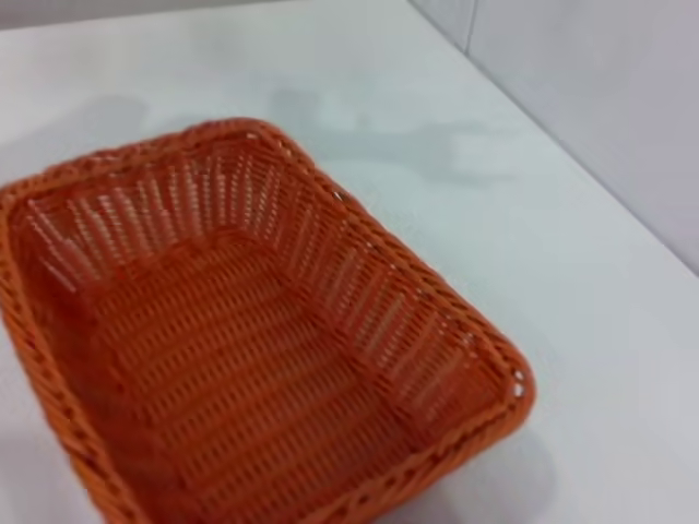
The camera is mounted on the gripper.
- Depth of pixel [496, 456] from the viewer, in mm?
- 385 mm.
- How far is pixel [427, 36] from where the picture was taken, in mm?
- 756 mm.
- Judging from the image, how far is pixel [177, 452] from pixel [46, 216], in mm?
- 167 mm.
- How much distance lies between pixel [345, 426] and the orange basket near [246, 340], point to point, in mm?
- 87 mm.
- Range to the orange basket near [246, 340], in mm?
- 415 mm.
- How far away does pixel [345, 426] sit from the point where this was shot, in mm?
- 376 mm.
